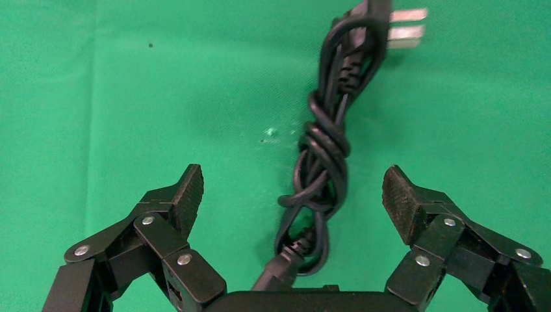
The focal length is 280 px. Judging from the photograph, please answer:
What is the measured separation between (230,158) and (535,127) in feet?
0.705

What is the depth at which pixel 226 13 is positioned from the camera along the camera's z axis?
0.203 m

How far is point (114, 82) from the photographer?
0.219m

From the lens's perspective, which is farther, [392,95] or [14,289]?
[14,289]

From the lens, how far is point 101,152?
0.750 ft

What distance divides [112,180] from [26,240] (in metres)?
0.103

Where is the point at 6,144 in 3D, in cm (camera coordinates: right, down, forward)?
(-22.7, -1.3, 23.7)

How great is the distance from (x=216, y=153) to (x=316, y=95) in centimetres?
8.9

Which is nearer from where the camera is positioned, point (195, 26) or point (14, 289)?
point (195, 26)

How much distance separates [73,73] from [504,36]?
1.030 feet

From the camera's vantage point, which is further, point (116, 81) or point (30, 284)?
point (30, 284)

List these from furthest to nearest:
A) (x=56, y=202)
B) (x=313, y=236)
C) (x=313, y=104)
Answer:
(x=56, y=202), (x=313, y=236), (x=313, y=104)

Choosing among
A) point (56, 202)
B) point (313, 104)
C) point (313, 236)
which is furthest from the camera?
point (56, 202)

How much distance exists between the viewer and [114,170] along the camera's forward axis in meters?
0.230

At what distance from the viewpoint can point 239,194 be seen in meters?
0.221

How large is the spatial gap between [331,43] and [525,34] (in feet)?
0.452

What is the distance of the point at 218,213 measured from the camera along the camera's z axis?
0.737 feet

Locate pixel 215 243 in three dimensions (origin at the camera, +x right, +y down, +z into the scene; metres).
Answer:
(-0.049, 0.068, 0.229)

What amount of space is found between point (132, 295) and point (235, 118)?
0.176 meters

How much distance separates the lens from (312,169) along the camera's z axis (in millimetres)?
181

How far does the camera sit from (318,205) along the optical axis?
186mm

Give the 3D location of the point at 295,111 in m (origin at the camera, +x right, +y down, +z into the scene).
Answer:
(0.014, -0.035, 0.207)

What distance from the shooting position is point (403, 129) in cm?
20.0
